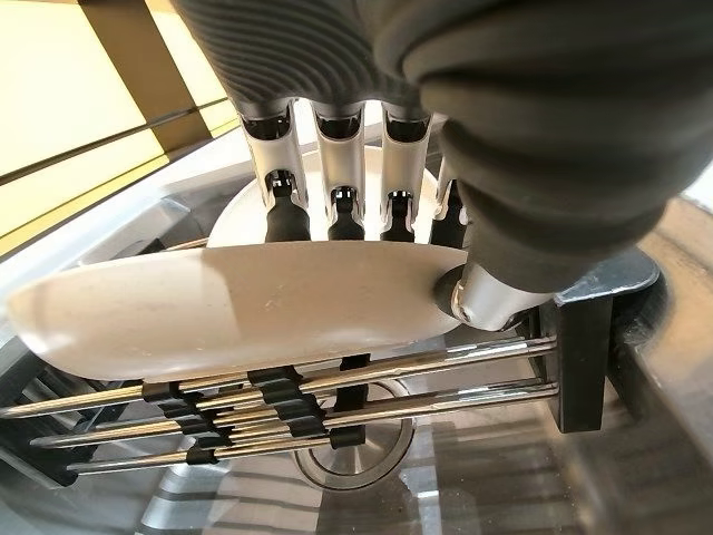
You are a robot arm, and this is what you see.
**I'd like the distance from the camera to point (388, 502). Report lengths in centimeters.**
32.5 cm, roughly.

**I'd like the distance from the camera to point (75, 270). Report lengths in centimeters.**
9.9 cm, roughly.

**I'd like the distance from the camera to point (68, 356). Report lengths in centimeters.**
10.4 cm, roughly.

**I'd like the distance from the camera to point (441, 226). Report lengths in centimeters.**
15.8 cm, roughly.

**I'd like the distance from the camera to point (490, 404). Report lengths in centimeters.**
17.7 cm, roughly.

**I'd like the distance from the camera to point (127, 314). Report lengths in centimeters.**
9.8 cm, roughly.

